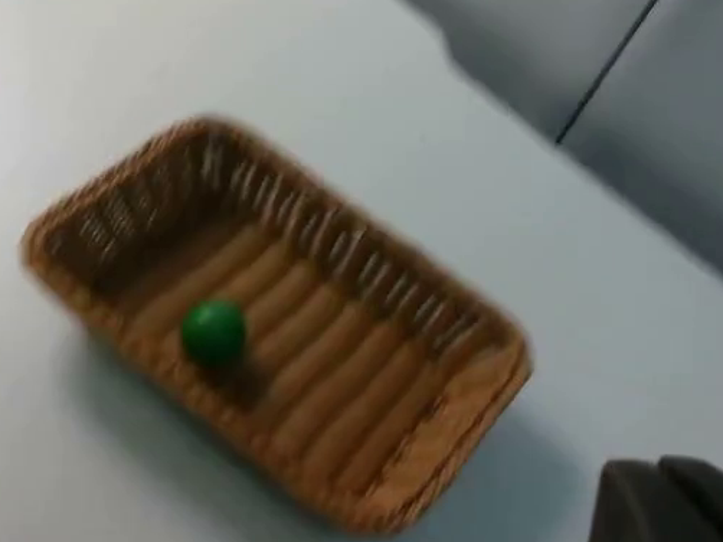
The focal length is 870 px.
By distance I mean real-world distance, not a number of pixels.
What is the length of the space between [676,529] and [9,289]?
54.3cm

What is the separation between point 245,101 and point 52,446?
327mm

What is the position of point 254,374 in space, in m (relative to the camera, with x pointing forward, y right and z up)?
(0.582, -0.072, -0.069)

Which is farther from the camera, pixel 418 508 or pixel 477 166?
pixel 477 166

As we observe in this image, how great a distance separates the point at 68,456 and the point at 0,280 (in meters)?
0.13

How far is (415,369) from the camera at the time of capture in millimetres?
619

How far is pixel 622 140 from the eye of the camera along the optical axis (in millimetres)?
815

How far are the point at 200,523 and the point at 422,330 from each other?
204 mm

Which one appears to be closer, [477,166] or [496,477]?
[496,477]

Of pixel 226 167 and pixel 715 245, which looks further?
pixel 715 245

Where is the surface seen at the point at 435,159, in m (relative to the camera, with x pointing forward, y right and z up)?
(0.750, 0.063, 0.095)

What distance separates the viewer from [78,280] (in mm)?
554

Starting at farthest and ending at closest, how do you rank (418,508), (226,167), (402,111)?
(402,111), (226,167), (418,508)

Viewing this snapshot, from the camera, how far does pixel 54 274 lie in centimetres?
51.9

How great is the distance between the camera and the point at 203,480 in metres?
0.54

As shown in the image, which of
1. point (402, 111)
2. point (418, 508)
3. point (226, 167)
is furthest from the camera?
point (402, 111)

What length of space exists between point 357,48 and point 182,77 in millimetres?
169

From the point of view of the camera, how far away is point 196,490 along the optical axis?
0.54 metres

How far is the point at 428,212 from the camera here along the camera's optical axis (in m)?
0.71

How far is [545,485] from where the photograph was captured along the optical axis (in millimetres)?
607

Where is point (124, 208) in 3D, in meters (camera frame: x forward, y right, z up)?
(0.575, -0.157, 0.042)

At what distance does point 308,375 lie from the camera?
593mm

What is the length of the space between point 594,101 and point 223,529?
51.4cm
